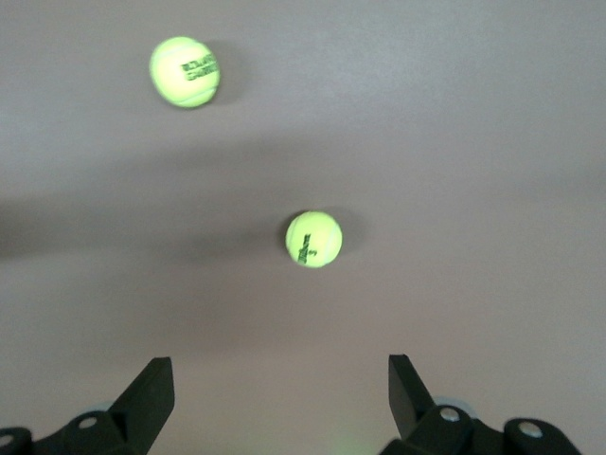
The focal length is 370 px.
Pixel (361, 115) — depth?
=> 0.44 metres
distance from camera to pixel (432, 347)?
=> 0.55 metres
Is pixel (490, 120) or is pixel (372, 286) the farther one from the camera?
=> pixel (372, 286)
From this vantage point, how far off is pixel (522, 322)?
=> 0.54 metres
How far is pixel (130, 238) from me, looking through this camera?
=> 0.48 metres
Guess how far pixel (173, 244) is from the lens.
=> 0.49 metres
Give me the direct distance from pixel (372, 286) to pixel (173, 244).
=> 0.28 metres
